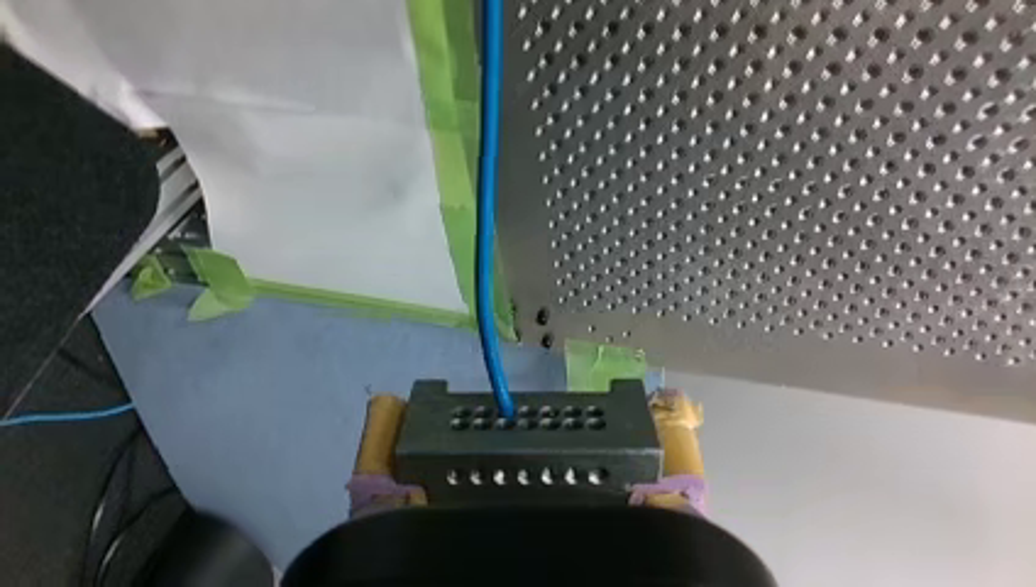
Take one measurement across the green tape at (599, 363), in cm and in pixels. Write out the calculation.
True size: about 7.0 cm
Edges: (568, 365), (646, 365)
Apparent size = 646 - 568 = 78 px
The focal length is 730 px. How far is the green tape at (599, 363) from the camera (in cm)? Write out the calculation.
Depth = focal length * true size / apparent size = 730 * 7.0 / 78 = 65.5 cm
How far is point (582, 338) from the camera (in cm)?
62.6
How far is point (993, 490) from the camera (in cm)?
63.5
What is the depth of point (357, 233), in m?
0.618
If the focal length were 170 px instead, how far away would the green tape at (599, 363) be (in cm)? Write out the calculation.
Depth = focal length * true size / apparent size = 170 * 7.0 / 78 = 15.3 cm
